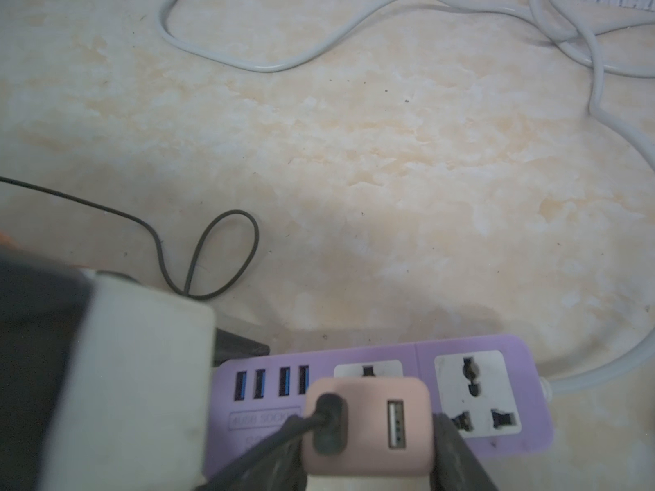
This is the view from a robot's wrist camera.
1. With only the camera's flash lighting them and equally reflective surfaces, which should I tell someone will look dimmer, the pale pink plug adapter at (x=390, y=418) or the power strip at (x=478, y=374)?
The power strip.
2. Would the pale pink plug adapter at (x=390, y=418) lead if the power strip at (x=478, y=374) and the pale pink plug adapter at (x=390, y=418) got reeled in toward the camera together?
Yes.
